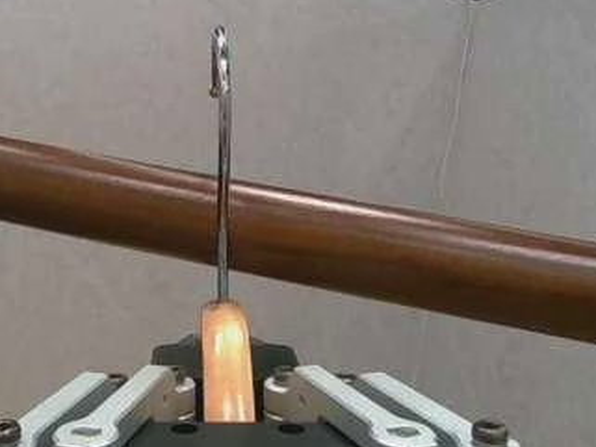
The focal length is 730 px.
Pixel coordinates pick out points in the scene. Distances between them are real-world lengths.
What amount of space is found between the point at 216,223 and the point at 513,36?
188.5 centimetres

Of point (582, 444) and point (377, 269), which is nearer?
point (377, 269)

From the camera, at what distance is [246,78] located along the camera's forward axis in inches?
73.32

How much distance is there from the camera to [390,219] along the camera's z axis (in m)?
0.173

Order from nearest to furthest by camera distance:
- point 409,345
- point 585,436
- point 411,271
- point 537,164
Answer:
point 411,271 → point 585,436 → point 537,164 → point 409,345

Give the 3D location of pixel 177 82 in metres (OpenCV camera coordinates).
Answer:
(-0.312, -0.365, 1.843)

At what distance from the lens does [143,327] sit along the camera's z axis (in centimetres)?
184.3

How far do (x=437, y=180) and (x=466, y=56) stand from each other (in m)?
0.358

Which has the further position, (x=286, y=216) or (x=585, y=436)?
(x=585, y=436)

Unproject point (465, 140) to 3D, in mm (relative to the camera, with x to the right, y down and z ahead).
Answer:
(441, -227, 2037)

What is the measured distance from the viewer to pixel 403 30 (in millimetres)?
2057

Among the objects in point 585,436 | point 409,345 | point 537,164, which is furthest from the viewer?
point 409,345

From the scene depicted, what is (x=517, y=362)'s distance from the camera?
1.661 m

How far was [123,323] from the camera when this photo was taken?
1.827 m

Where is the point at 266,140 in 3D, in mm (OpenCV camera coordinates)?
(-87, -223, 1936)

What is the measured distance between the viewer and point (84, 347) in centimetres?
179.7

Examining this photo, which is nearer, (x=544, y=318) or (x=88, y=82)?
(x=544, y=318)

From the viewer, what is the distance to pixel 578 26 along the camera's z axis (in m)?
1.643

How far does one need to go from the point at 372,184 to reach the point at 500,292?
74.00 inches

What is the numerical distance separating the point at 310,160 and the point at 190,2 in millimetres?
526

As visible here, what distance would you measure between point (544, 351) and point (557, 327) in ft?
4.878

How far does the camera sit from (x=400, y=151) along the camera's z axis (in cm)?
206.8

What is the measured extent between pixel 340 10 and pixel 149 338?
3.336 ft
